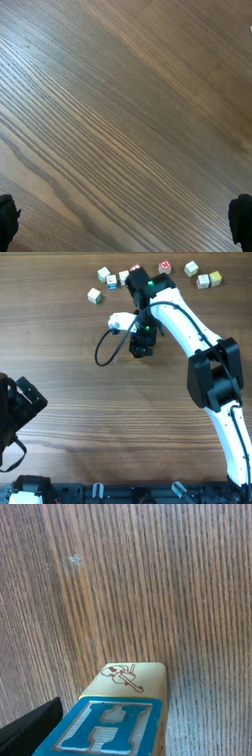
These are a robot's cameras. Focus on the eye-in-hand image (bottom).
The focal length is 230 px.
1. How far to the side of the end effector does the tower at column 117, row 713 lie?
Left by 13 millimeters.
